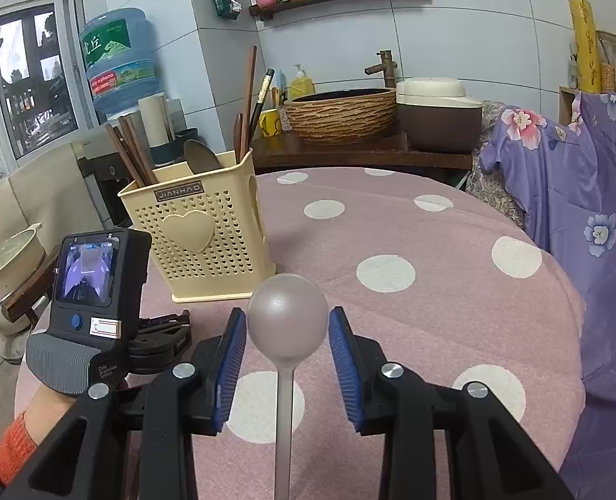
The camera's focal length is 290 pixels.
The depth of the spot at pixel (257,421) is 0.204 m.
The distance of the spot at pixel (189,273) from the spot at pixel (58,127) is about 1.097 m.
The distance from the camera to the spot at pixel (58,127) exceeds that to the spot at pixel (68,239) by 0.593 m.
Of the spot at pixel (186,0) and the spot at pixel (186,278), nearest the camera position is the spot at pixel (186,278).
